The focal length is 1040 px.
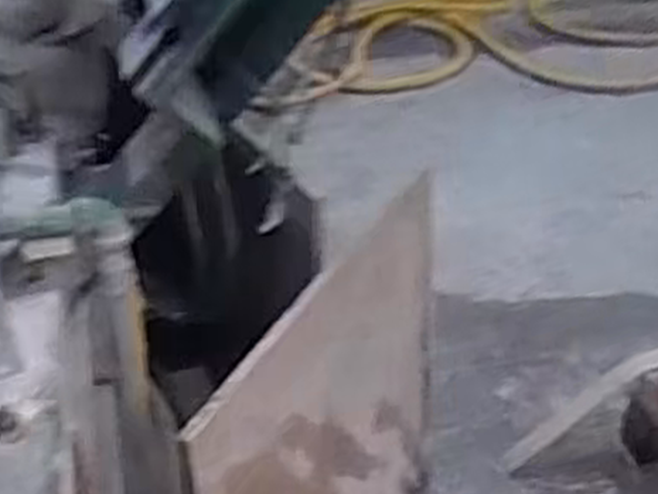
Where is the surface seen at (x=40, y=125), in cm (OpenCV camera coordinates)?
(-35.2, -14.7, 130.9)

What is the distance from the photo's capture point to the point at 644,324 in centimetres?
234.0

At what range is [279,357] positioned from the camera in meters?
1.13

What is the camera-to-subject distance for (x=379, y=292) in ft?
4.47

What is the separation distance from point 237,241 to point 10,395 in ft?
2.55

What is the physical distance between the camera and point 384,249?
1.33 meters

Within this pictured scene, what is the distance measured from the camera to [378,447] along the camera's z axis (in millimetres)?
1532

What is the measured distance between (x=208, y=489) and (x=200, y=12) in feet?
1.57

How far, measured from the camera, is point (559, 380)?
2.11m

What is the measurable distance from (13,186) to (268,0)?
13.70 inches

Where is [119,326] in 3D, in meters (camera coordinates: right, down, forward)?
(-0.226, 0.087, 1.135)

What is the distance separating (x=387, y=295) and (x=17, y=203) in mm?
487

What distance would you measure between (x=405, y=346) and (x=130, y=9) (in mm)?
600

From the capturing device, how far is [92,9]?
128.5 centimetres

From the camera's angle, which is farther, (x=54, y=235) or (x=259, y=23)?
(x=259, y=23)

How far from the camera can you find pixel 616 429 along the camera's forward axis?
1940mm

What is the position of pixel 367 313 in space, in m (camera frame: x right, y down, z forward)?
(0.050, 0.087, 1.346)

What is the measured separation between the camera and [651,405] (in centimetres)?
183.1

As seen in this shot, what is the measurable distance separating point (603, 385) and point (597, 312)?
64.8 centimetres
